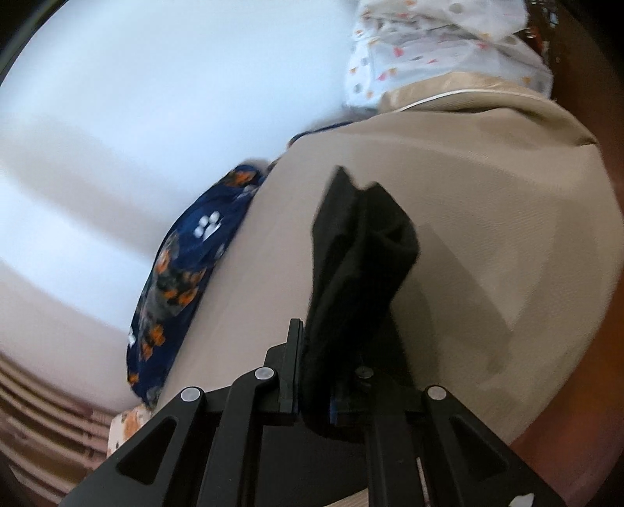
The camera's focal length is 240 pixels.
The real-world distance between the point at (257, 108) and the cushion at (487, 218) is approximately 636mm.
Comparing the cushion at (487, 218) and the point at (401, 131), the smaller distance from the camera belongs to the cushion at (487, 218).
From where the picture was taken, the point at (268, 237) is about 420mm away.
